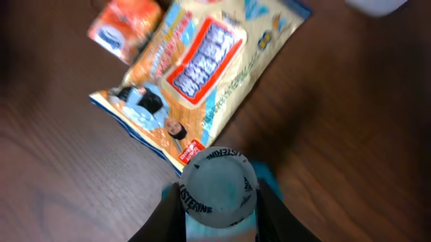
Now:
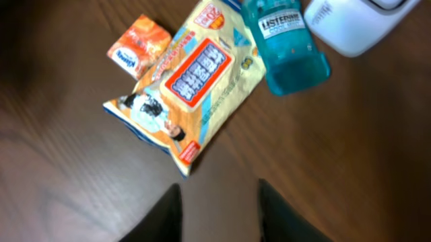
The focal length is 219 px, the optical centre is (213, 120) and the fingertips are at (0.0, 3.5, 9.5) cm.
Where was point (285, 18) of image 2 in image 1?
out of view
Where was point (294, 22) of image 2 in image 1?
out of view
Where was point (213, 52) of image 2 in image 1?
[218, 36]
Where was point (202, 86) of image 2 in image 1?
[207, 80]
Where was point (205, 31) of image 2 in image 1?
[204, 8]
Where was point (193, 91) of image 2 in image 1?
[197, 87]
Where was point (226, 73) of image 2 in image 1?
[236, 60]
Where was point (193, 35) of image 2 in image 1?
[190, 17]
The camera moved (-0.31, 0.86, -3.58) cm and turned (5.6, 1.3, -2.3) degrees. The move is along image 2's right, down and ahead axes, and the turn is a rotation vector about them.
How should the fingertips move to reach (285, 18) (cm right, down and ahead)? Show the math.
In image 1: out of view, so can't triangulate
Depth by eye ≈ 26.4 cm
Right of the camera = (x - centre x) × depth / focal length = (285 - 213) × 26.4 / 219 = 8.7 cm
Down from the camera = (y - centre y) × depth / focal length = (18 - 120) × 26.4 / 219 = -12.3 cm
Offset = (right, down, depth) - fingertips = (8.7, -12.3, 26.4) - (0.0, 3.5, 9.5) = (8.7, -15.8, 16.9) cm
Would the fingertips close on that exact spot? no
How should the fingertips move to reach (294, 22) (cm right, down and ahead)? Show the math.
In image 1: out of view, so can't triangulate
Depth by eye ≈ 26.5 cm
Right of the camera = (x - centre x) × depth / focal length = (294 - 213) × 26.5 / 219 = 9.8 cm
Down from the camera = (y - centre y) × depth / focal length = (22 - 120) × 26.5 / 219 = -11.9 cm
Offset = (right, down, depth) - fingertips = (9.8, -11.9, 26.5) - (0.0, 3.5, 9.5) = (9.8, -15.4, 17.0) cm
Would the fingertips close on that exact spot? no
